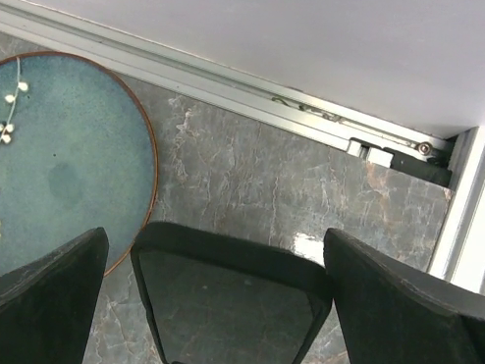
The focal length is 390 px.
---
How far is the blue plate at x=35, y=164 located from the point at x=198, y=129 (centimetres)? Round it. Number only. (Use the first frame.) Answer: 15
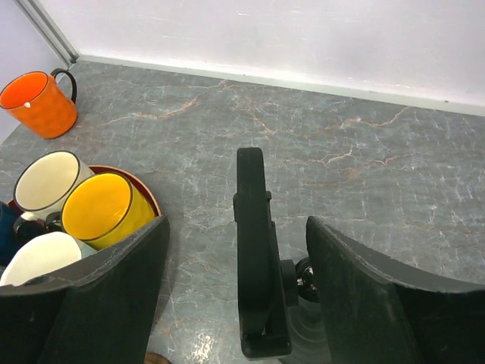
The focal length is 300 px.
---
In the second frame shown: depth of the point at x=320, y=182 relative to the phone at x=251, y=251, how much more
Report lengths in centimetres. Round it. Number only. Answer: 29
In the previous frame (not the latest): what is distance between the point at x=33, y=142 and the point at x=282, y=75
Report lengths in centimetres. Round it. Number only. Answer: 24
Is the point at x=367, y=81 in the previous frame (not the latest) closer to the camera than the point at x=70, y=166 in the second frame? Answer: Yep
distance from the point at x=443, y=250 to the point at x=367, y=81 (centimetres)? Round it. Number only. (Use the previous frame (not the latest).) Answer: 15
